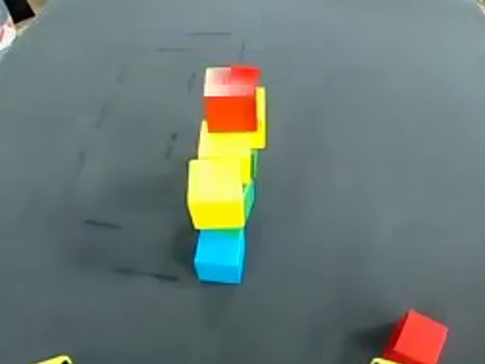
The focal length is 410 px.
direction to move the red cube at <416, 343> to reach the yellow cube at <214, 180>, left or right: left
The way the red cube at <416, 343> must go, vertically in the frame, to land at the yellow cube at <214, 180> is up.
